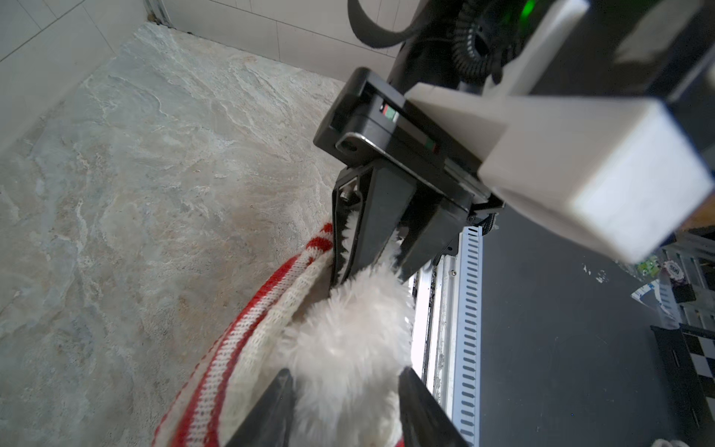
how far apart pixel (x=330, y=235) and pixel (x=292, y=284)
[mm] Roughly is fine. Answer in JSON.

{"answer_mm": 45}

Where along the depth axis is pixel (x=424, y=306), counting from the camera in mm? Roughly is fine. Answer in JSON.

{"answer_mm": 413}

Could you check if pixel (x=292, y=284) is closer to the camera than 300 millimeters? Answer in JSON.

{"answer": true}

So is pixel (x=330, y=235) further from the camera than 120 millimeters, would you say? Answer in JSON.

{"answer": true}

Pixel (x=65, y=286) or pixel (x=348, y=345), which one's closer? Answer in JSON.

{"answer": "pixel (x=348, y=345)"}

Let me know the depth of pixel (x=518, y=273). [mm] Roughly is fine. Answer in JSON.

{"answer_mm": 455}

How distant is pixel (x=518, y=273) from pixel (x=65, y=286) in mm? Roughly is fine. Answer in JSON.

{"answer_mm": 730}

Find the distance between pixel (x=125, y=199) and the camera. [mm] Roughly is fine. Answer in JSON.

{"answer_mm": 425}

